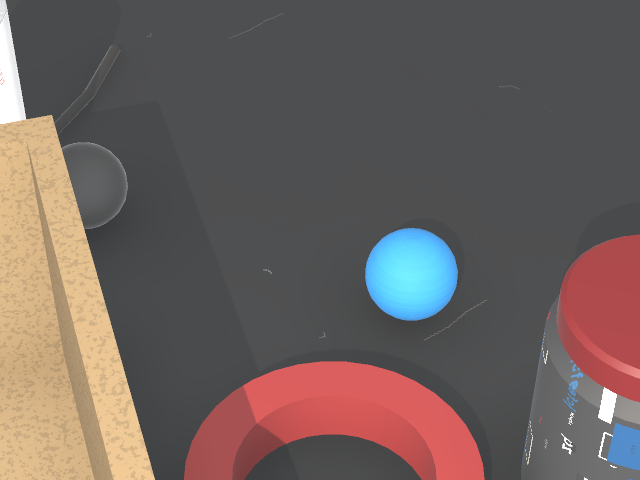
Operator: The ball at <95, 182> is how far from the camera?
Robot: 24.7 in
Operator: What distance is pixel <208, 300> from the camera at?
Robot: 24.5 in
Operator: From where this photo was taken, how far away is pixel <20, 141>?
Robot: 20.2 in
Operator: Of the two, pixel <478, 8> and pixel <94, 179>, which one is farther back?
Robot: Pixel <478, 8>
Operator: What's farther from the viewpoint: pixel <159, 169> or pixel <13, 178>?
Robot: Pixel <159, 169>
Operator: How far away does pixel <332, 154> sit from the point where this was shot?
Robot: 27.4 in
